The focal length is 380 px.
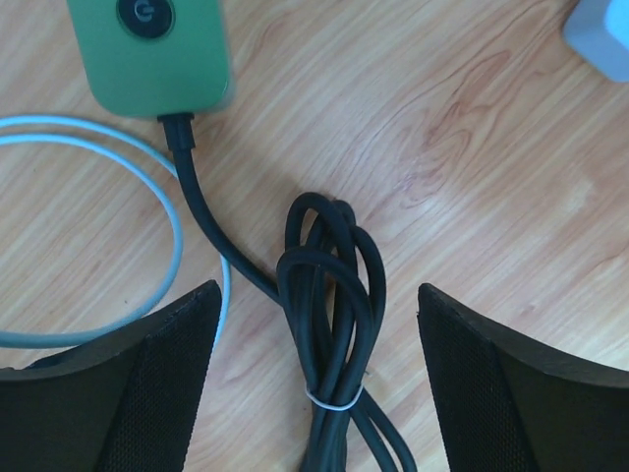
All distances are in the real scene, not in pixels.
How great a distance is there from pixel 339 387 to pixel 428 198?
0.313 ft

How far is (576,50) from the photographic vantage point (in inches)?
6.73

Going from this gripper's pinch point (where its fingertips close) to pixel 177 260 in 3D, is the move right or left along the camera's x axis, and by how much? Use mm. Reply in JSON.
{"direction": "left", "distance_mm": 64}

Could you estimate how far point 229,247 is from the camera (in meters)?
0.168

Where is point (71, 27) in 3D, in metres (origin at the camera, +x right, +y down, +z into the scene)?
(-0.093, -0.079, 0.141)

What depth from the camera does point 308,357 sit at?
0.161 meters

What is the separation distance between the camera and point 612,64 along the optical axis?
0.164 meters

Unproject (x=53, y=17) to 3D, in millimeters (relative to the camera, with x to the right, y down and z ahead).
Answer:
(-98, -81, 139)

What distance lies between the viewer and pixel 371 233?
0.602ft

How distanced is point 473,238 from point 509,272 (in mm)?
31

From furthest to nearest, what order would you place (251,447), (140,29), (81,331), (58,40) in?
(251,447) > (81,331) > (58,40) > (140,29)

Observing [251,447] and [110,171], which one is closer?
[110,171]

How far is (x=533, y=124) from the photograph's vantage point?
0.590 ft

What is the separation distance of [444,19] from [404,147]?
0.181 feet

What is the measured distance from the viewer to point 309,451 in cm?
17.8

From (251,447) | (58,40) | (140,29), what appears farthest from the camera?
(251,447)

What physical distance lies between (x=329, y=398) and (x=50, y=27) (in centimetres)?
18.2

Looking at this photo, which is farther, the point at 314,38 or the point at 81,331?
the point at 81,331

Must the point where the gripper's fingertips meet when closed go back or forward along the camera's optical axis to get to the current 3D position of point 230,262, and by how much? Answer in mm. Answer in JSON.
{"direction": "forward", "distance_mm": 21}

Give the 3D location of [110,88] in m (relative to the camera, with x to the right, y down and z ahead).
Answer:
(-0.069, -0.049, 0.124)

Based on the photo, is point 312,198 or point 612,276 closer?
point 312,198

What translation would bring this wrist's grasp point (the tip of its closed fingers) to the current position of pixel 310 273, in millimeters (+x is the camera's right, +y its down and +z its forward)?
(-3, -7, 2)

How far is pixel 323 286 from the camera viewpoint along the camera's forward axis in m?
0.161

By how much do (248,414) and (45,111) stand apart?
167 mm

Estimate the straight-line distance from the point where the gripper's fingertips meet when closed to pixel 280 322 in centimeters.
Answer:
4.9

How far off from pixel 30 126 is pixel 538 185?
22.6 cm

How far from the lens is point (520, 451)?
0.235 feet
